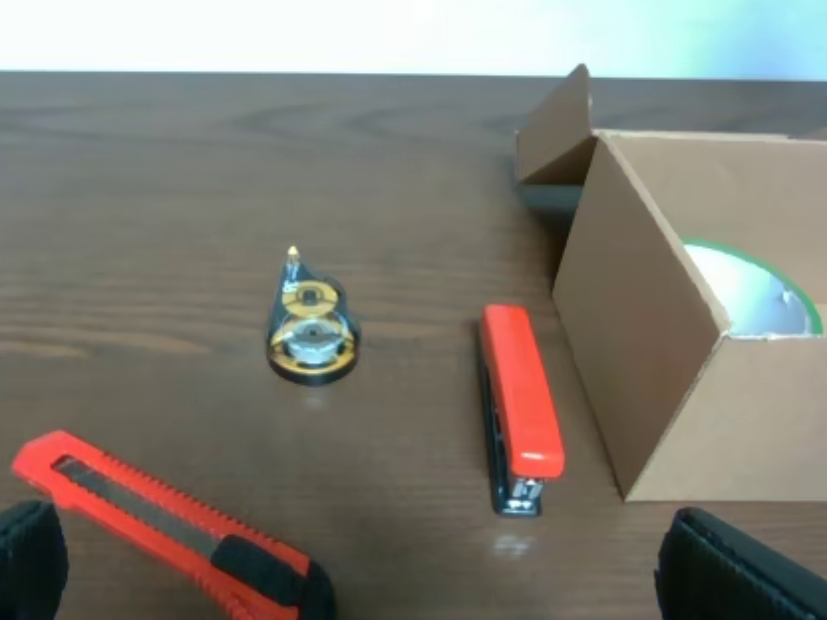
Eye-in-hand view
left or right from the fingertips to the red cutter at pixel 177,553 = left
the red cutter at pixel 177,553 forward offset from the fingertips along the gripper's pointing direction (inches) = 4
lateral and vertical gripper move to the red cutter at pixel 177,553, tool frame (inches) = left 3, down 4
